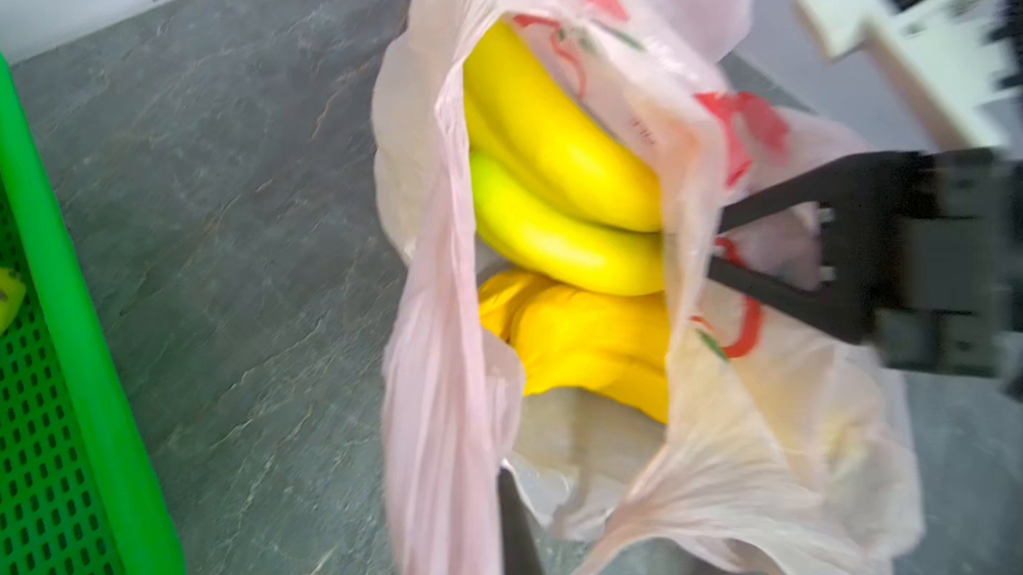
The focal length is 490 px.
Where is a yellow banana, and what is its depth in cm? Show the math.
Position in the image: (530, 125)
Edge pixels: (521, 181), (587, 116)
Span in the image = √((587 − 521)² + (181 − 116)²) = 93 px
Actual span ≈ 3.5 cm
Depth = focal length × actual span ÷ span in the image = 490 × 3.5 ÷ 93 = 18.4 cm
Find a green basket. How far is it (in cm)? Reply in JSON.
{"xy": [21, 564], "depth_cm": 23.1}
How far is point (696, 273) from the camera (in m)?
0.184
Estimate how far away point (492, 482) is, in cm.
7.7
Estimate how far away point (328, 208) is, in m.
0.344
